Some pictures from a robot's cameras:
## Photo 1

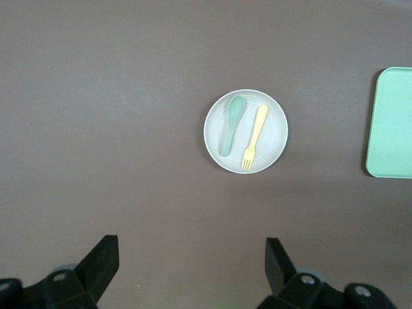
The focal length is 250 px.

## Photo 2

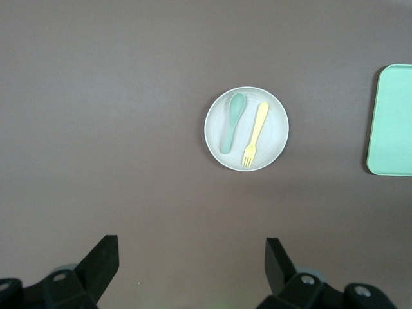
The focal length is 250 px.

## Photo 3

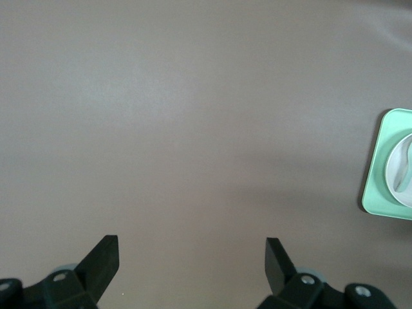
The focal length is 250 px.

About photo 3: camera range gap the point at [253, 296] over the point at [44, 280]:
55.9 cm
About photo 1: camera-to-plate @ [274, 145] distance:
60.8 cm
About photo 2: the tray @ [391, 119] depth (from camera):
59.8 cm
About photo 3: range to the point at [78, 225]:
64.3 cm
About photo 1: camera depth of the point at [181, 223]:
64.6 cm
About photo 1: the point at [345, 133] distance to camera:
61.4 cm
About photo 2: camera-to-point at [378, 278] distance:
66.8 cm
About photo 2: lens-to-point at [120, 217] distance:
64.4 cm
